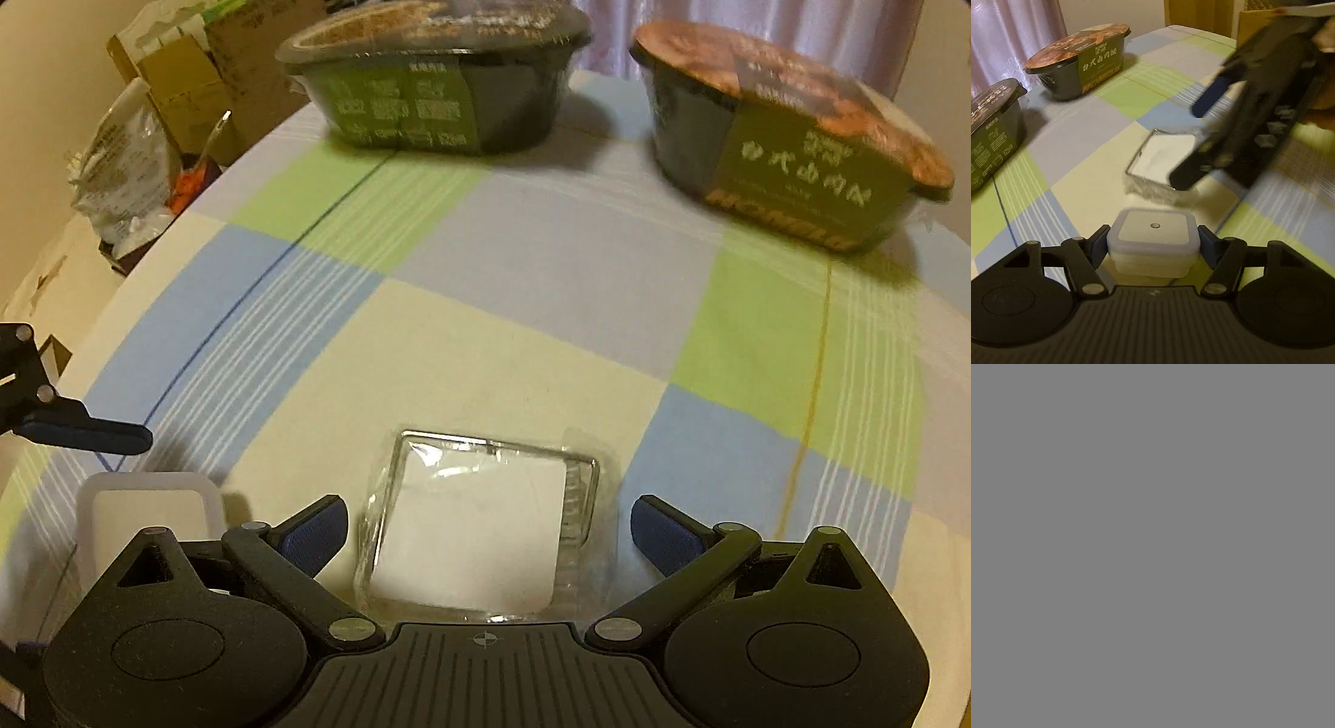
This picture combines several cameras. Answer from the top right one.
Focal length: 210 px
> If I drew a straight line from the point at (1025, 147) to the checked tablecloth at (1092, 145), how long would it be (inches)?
About 4.4 in.
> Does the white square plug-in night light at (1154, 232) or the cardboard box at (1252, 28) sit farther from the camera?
The cardboard box.
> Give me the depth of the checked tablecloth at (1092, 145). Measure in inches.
About 10.2 in.
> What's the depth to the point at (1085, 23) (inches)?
About 30.6 in.
